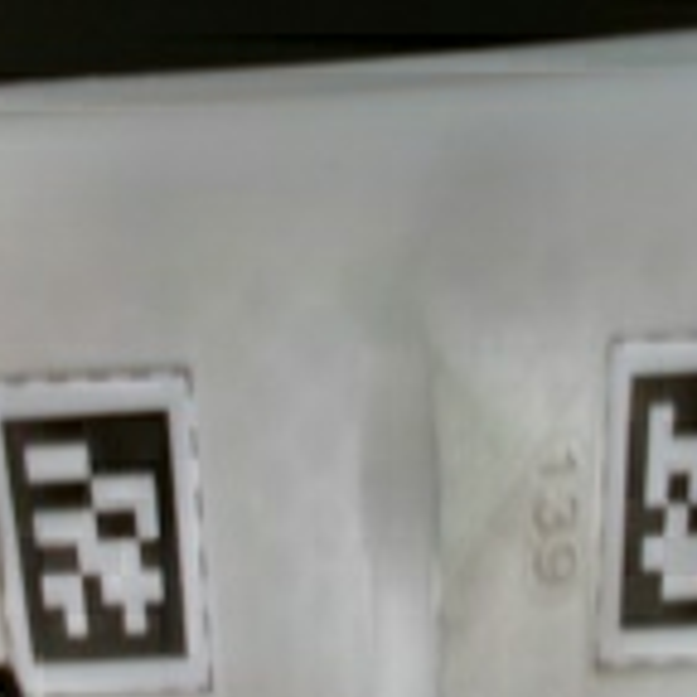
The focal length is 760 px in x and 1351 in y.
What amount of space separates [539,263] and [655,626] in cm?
3.1

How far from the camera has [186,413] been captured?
0.09m

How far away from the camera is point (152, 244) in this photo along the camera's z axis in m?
0.09

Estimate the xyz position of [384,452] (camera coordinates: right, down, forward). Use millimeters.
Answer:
(4, 6, 75)

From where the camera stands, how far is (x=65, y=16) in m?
0.10

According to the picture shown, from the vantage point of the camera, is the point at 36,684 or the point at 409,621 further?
the point at 36,684

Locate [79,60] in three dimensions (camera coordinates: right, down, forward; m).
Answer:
(-0.033, -0.020, 0.096)

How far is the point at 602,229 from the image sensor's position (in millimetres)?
84

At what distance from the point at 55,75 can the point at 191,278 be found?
25mm

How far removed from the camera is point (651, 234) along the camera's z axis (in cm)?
8.4

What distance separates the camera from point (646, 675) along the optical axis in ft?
0.32

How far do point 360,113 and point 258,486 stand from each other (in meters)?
0.03

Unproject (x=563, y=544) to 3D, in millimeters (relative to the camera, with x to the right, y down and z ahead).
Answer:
(26, 13, 93)

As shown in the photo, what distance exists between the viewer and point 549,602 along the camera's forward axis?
0.09 metres

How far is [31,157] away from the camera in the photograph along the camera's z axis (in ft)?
0.28

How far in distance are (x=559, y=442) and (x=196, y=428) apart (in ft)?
0.14

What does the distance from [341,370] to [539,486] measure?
2.5 cm

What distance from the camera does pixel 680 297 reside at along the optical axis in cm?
8.6
